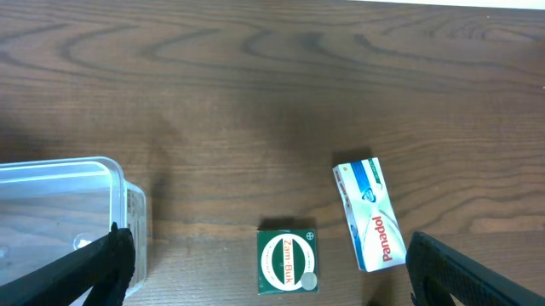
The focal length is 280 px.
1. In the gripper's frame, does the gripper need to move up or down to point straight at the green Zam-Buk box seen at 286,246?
It's down in the gripper's frame.
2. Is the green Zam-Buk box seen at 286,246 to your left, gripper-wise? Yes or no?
no
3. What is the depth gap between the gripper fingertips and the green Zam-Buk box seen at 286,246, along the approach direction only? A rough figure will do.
15 centimetres in the pointing direction.
